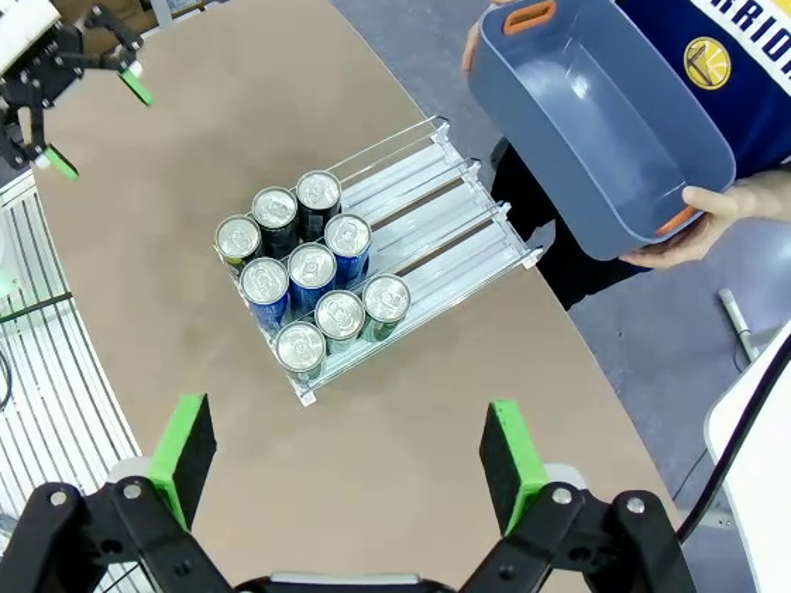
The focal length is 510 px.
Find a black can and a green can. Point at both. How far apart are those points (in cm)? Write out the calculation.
Black can: pixel (319, 186), depth: about 57.9 cm
Green can: pixel (385, 297), depth: about 52.3 cm
Offset in the image plane: about 14.4 cm
Depth offset = 57.9 - 52.3 = 5.6 cm
Straight-line distance = sqrt(offset in the image plane^2 + depth offset^2) = sqrt(14.4^2 + 5.6^2) = 15.5 cm
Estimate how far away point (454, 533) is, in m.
0.58
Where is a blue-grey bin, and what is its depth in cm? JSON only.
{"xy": [608, 128], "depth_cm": 52.1}
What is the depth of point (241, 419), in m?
0.62
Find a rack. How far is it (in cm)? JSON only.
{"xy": [442, 234], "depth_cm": 69.5}
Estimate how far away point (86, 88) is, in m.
0.77
